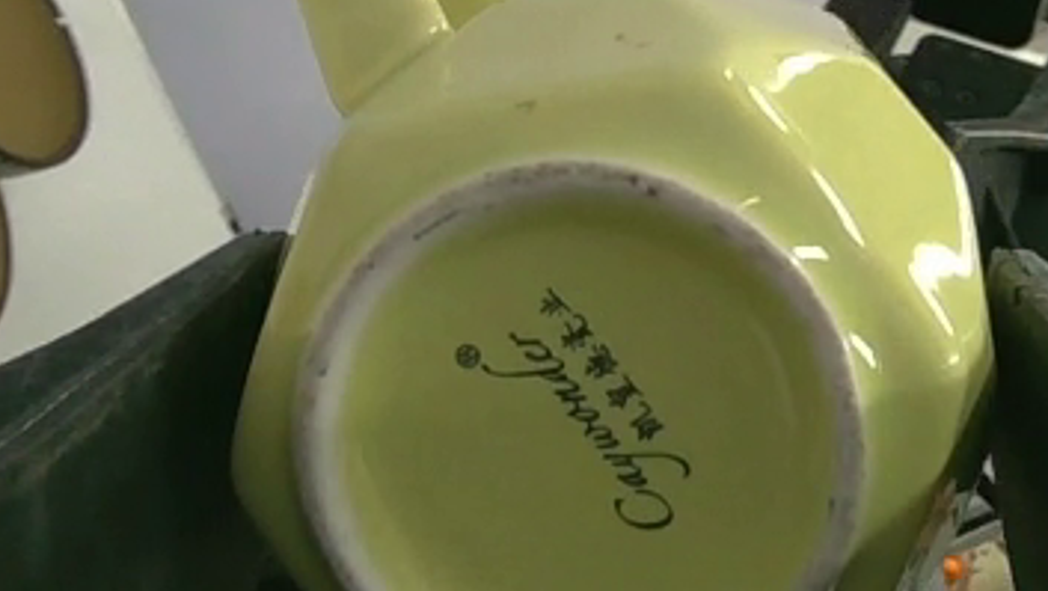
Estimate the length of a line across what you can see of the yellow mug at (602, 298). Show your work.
Physical span: about 6.2 cm
Edge pixels: (279, 281), (985, 319)
Span in the image = sqrt((985 - 279)^2 + (319 - 281)^2) = 707 px
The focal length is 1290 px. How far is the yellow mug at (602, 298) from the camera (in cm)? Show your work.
Depth = focal length * physical span / span in the image = 1290 * 6.2 / 707 = 11.3 cm
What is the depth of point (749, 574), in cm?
10.6
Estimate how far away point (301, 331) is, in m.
0.107
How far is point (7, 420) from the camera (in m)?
0.089
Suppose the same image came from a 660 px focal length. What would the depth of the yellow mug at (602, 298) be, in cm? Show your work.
Depth = focal length * physical span / span in the image = 660 * 6.2 / 707 = 5.8 cm
